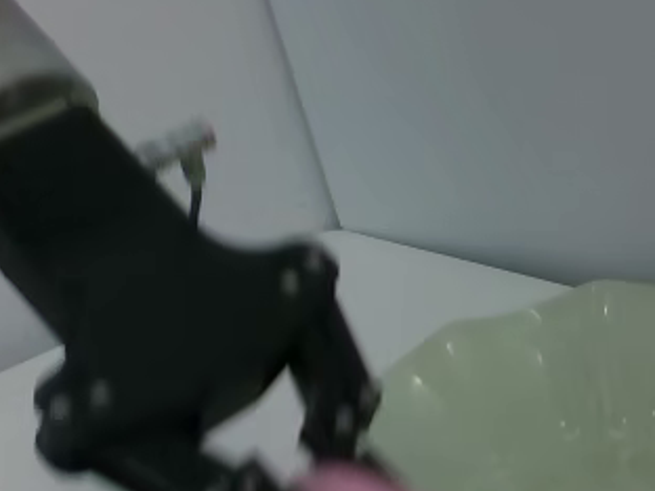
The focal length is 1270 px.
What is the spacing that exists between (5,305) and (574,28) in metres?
0.444

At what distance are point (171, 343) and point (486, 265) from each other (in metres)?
0.542

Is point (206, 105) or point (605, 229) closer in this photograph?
point (605, 229)

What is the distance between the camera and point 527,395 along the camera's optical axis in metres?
0.558

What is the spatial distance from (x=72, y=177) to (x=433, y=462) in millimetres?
239

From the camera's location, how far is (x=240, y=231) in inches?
37.88

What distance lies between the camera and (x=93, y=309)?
32.2 centimetres

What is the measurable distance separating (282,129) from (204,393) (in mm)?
657

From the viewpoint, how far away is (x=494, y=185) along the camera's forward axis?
31.46 inches

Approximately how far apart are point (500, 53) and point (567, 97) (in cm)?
5.3

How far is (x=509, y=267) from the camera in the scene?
2.700ft

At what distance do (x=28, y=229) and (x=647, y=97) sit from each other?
1.350 ft

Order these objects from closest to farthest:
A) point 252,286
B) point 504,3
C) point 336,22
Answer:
point 252,286, point 504,3, point 336,22

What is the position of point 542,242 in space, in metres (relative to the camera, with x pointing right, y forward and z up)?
(0.132, 0.784, 0.002)

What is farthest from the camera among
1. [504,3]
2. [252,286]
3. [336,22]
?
[336,22]

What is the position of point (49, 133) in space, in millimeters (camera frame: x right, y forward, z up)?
(-77, 354, 31)

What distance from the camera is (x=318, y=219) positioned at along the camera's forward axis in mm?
988

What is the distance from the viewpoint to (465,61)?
0.771 metres

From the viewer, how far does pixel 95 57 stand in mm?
890

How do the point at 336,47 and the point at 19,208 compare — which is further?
the point at 336,47

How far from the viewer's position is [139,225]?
0.340m

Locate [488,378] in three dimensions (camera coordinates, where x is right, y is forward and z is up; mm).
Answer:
(70, 556, -59)

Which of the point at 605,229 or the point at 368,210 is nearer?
the point at 605,229
